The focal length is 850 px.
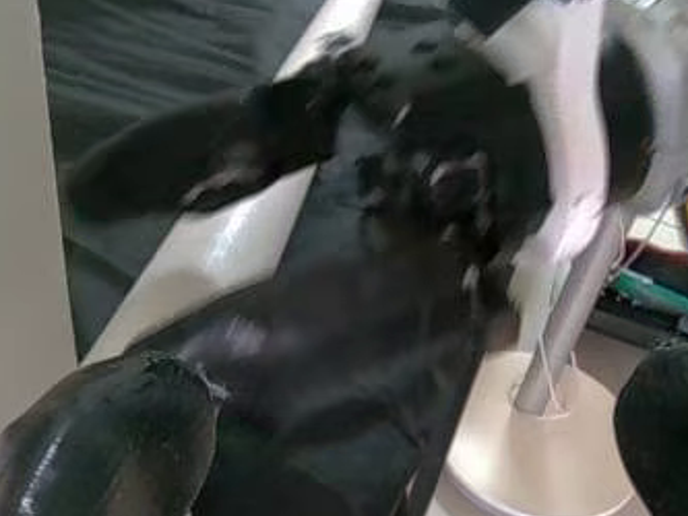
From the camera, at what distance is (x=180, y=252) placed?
0.819 feet

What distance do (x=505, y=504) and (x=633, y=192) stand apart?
2.648 feet

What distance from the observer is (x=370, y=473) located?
0.844 feet

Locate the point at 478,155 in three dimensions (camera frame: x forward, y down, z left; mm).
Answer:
(205, -24, -32)

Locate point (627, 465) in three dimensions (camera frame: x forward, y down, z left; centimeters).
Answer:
(10.2, 2.6, -3.5)

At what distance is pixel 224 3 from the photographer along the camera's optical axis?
51.3 centimetres

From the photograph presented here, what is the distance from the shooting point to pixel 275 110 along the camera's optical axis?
0.215 meters

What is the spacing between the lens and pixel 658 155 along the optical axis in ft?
0.763

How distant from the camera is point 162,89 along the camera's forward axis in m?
0.411

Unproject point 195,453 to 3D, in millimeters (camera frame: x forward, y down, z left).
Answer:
(96, 23, 17)

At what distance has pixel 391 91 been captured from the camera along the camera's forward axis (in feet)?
0.668

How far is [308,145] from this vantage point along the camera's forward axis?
0.723ft

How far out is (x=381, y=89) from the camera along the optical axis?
206 mm
